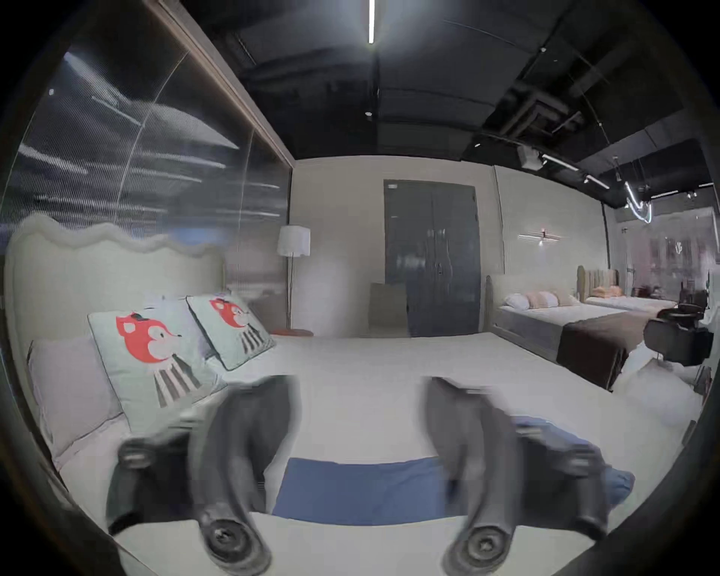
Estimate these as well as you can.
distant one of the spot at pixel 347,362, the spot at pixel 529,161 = the spot at pixel 529,161
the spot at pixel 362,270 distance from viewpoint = 2.89 metres
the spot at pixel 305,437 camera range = 0.44 metres
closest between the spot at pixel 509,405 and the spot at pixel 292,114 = the spot at pixel 509,405
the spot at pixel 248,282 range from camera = 1.90 metres
